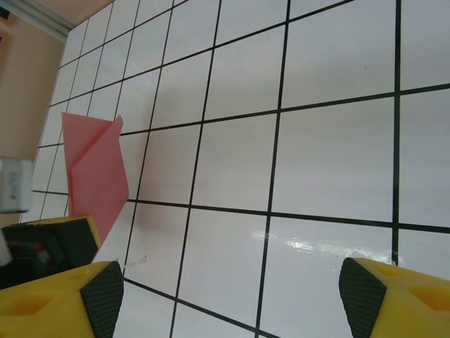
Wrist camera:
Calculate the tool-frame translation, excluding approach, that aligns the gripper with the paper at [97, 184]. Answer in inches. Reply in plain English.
Move the gripper 5.7 in to the left and 3.0 in down.
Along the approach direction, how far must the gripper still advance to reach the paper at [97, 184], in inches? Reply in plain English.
That'd be 7.8 in.
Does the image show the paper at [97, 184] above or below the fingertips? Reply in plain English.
The paper at [97, 184] appears above the fingertips in the image.
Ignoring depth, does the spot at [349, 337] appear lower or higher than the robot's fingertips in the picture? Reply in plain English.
In the picture, the spot at [349, 337] appears lower than the robot's fingertips.
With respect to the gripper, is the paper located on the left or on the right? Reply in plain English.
Left!
